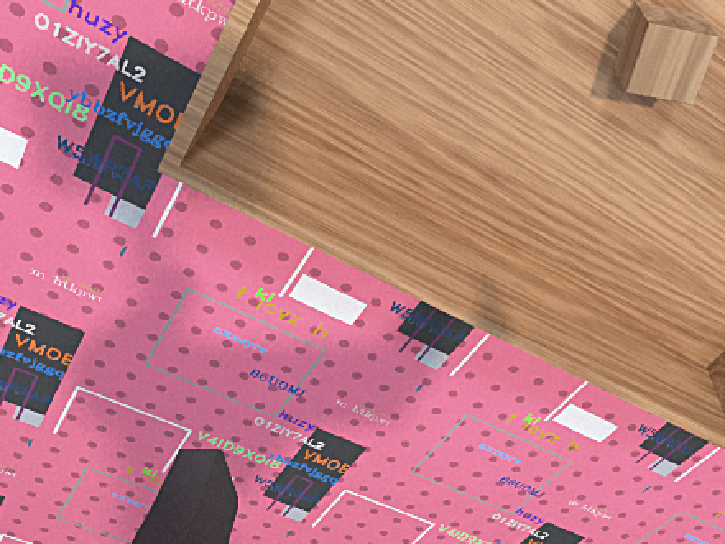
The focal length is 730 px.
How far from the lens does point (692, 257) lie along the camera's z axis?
11.95 inches

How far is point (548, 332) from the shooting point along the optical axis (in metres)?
0.292

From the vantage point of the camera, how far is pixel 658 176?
0.926 feet

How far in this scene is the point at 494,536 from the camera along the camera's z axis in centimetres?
44.8

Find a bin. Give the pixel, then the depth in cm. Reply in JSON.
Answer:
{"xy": [648, 219], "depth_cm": 29.5}

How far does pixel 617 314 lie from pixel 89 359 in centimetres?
25.9

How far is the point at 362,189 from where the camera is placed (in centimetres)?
29.8

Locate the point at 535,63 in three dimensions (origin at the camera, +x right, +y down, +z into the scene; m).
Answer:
(0.064, -0.077, 0.261)

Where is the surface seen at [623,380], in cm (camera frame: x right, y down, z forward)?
(11.0, 4.6, 29.5)

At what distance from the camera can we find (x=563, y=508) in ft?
1.395

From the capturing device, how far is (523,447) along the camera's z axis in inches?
15.58

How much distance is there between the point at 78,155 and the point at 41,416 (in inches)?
6.67

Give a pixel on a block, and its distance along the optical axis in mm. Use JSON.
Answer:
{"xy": [664, 53], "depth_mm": 228}

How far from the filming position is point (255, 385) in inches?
15.22

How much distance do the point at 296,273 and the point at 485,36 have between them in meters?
0.139
